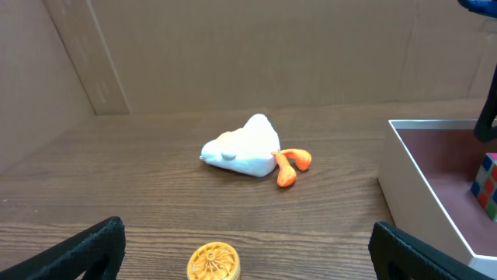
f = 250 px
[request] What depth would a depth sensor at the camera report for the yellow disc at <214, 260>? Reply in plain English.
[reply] Its depth is about 24.5 cm.
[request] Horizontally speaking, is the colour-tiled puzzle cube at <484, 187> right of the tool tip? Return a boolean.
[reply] True
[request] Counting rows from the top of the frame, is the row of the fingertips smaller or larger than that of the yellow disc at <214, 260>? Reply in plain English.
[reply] The row number is smaller for the fingertips.
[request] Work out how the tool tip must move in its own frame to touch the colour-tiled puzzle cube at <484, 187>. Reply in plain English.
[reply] The TCP reaches the colour-tiled puzzle cube at <484, 187> after a tool-frame translation of 27.6 cm to the right, 10.6 cm down and 16.9 cm forward.
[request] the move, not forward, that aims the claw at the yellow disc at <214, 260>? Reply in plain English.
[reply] Slide 3.3 cm to the left and 14.1 cm down.
